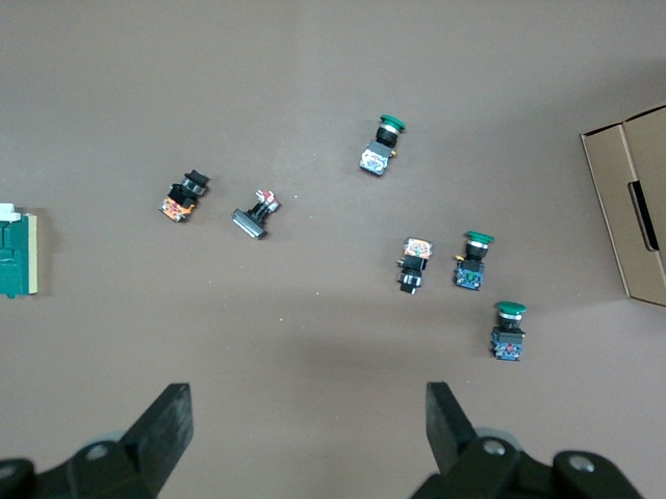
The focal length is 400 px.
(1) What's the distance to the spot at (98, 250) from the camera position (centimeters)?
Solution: 61.0 cm
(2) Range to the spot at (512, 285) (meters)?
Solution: 0.574 m
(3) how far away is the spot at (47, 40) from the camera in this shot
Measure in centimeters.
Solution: 59.5 cm
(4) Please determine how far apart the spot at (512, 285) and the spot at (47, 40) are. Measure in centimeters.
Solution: 77.4 cm
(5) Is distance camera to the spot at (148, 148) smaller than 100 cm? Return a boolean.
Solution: true
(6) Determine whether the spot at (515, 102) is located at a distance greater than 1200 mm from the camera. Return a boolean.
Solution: false
